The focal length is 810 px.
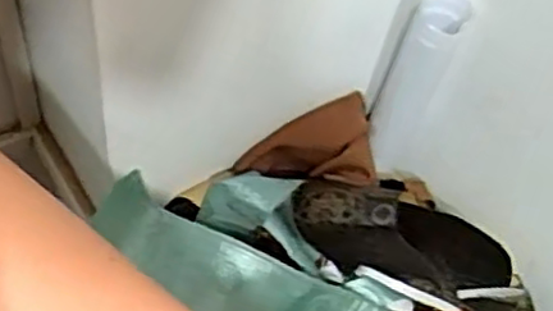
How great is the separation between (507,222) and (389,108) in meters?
0.134

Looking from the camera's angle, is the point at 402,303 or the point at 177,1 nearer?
the point at 177,1

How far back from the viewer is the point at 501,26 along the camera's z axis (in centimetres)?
59.3

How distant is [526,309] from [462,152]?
13.2cm

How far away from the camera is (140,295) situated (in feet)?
1.278

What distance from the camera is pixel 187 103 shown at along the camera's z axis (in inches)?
21.89

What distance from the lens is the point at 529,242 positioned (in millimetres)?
675

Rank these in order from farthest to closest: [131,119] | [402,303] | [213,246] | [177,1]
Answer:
[402,303] > [213,246] > [131,119] > [177,1]

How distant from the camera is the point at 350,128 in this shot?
653 mm

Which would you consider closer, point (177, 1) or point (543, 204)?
point (177, 1)

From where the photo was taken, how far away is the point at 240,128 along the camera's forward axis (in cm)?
61.9

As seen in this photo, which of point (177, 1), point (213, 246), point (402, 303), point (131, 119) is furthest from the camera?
point (402, 303)

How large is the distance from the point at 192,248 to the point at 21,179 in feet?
0.728

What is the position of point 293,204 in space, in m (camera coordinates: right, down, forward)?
(0.013, 0.039, 0.641)

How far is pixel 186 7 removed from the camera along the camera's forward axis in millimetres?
491

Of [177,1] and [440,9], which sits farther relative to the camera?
[440,9]

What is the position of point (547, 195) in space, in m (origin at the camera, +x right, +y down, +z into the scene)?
(0.211, 0.031, 0.651)

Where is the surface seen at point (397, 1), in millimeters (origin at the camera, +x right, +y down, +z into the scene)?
(91, -117, 631)

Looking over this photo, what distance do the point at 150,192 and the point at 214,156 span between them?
5.7 cm

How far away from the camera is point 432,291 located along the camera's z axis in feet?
2.225

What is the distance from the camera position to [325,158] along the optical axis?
667mm

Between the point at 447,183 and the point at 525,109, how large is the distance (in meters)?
0.098

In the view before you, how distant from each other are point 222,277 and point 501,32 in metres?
0.269
